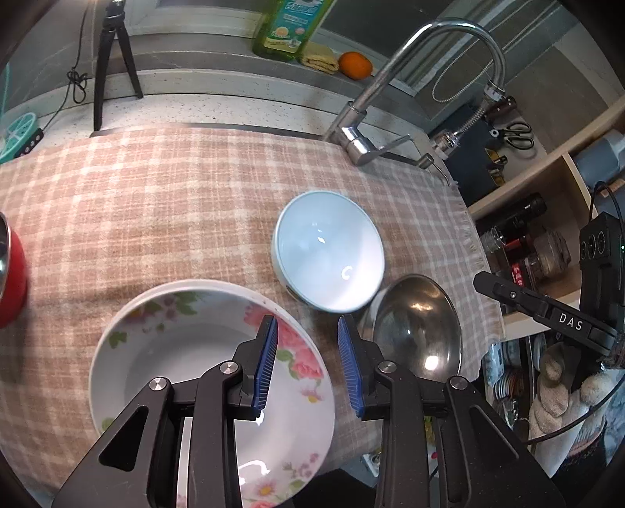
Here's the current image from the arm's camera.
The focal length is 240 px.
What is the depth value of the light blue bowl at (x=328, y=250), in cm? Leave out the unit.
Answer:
24.6
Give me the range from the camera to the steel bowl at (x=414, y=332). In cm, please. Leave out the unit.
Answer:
23.1
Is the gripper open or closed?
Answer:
The gripper is open.
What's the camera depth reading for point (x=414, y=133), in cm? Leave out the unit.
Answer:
55.6
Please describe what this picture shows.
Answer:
The picture shows a robotic gripper above a cloth-covered surface holding several bowls, with a kitchen faucet and open shelves nearby.
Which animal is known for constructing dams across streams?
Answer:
The beaver is known for constructing dams across streams.
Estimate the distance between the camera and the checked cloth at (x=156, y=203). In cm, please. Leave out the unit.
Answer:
20.1
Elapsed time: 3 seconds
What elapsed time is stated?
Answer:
The stated elapsed time is 3 seconds.
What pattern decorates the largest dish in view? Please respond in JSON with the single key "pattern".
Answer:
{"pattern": "floral"}
